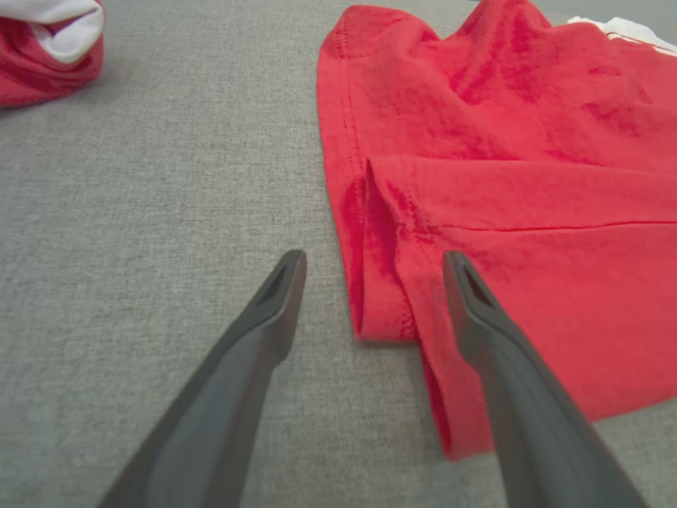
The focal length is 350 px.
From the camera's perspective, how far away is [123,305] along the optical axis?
0.114 m

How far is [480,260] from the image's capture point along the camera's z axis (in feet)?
0.404

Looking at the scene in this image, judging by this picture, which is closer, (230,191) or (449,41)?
(230,191)

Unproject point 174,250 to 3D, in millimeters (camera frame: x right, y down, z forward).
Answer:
(-58, -1, 125)

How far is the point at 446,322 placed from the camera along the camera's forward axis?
113 millimetres

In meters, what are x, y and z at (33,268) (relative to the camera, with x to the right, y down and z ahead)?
(-0.102, 0.005, 0.118)

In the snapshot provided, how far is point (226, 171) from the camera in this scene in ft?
0.476

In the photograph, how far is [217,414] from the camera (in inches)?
2.53

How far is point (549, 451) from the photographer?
0.054 meters

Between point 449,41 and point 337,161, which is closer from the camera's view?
point 337,161

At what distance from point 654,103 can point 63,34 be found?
295 mm

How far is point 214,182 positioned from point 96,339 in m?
0.068

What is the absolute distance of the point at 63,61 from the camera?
0.470ft

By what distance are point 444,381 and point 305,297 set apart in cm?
5.2

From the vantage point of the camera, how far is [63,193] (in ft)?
0.440

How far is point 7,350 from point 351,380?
10.3cm

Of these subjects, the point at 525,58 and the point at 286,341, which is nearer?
the point at 286,341

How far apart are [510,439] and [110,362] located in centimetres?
10.9

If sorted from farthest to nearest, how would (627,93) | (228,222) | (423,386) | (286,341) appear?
(627,93)
(228,222)
(423,386)
(286,341)

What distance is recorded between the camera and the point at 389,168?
0.129 meters

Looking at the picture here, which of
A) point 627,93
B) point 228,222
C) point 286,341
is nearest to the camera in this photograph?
point 286,341

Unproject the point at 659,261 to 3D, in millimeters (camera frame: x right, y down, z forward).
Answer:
(136, 3, 134)

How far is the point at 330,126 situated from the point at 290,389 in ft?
0.376
